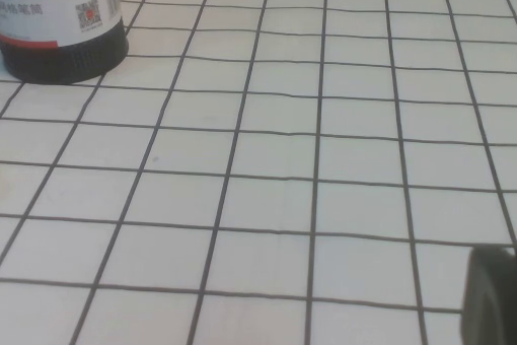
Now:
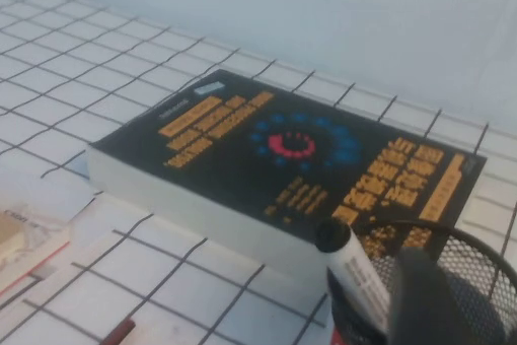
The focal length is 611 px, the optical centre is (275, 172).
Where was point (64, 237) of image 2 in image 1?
out of view
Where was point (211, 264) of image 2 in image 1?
out of view
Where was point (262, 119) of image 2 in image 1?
out of view
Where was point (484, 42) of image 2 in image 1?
out of view
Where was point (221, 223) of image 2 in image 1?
out of view
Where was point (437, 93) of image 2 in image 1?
out of view
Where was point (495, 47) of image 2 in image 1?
out of view
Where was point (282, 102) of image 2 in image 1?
out of view
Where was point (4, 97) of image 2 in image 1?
out of view
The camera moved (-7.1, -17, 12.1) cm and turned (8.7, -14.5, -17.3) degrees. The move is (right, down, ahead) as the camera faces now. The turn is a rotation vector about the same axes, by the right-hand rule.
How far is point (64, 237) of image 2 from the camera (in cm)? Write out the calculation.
Same point in image 1: out of view, so can't triangulate
Depth ~ 41.9 cm
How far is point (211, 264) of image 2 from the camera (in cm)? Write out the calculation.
Same point in image 1: out of view, so can't triangulate
Depth ~ 42.1 cm
